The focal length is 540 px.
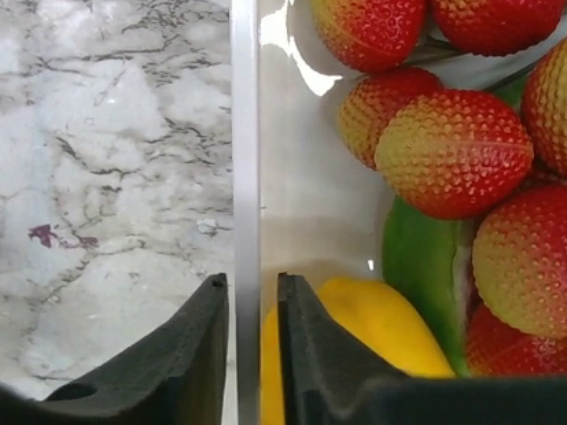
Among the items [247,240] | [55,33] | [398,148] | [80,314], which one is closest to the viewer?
[247,240]

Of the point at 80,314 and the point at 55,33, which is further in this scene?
the point at 80,314

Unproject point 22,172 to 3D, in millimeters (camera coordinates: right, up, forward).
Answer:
(-96, 15, 195)

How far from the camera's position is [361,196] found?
0.677ft

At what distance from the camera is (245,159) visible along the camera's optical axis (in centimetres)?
11.8

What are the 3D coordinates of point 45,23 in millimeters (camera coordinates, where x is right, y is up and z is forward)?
(-82, 65, 183)

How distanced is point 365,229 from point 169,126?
0.084 meters

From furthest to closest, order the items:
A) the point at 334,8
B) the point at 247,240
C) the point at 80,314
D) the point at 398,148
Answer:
the point at 80,314 > the point at 334,8 > the point at 398,148 > the point at 247,240

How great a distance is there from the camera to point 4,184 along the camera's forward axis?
0.196 m

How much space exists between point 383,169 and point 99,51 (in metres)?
0.109

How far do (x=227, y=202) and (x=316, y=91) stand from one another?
0.053 meters

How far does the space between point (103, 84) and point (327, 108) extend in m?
0.080

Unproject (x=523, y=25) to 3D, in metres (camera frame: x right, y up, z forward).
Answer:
(0.066, 0.051, 0.148)

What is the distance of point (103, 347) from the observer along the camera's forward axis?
21.7 centimetres

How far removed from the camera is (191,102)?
19.5cm

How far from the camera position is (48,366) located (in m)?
0.216

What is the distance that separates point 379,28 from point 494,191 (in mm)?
59

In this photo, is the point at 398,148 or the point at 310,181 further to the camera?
the point at 310,181

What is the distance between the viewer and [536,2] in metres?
0.145

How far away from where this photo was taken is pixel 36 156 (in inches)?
7.65

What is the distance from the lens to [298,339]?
102mm

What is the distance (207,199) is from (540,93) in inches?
4.71

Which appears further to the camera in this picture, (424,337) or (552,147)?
(424,337)
